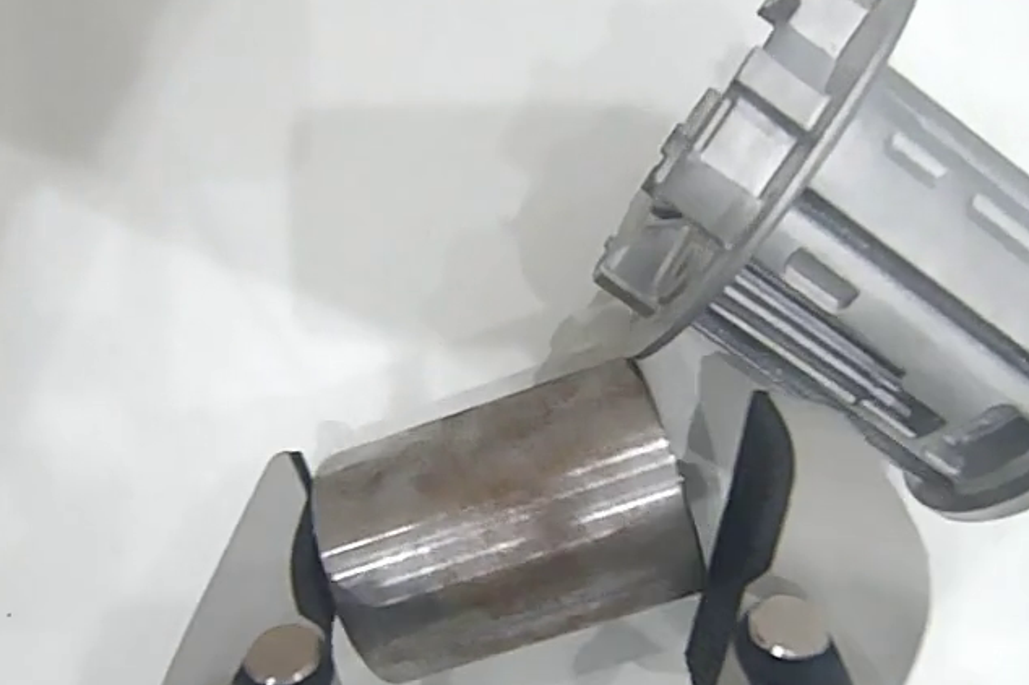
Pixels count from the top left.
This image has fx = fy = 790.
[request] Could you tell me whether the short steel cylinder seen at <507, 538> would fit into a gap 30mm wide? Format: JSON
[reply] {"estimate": false}
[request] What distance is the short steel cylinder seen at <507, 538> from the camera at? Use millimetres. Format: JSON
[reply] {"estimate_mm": 104}
